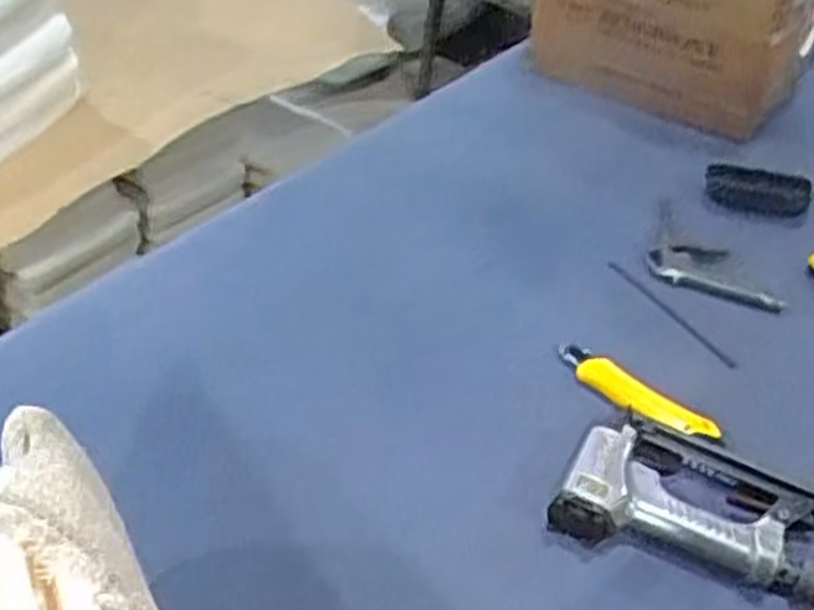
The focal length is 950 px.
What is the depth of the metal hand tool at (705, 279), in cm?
93.4
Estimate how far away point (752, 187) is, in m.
0.982
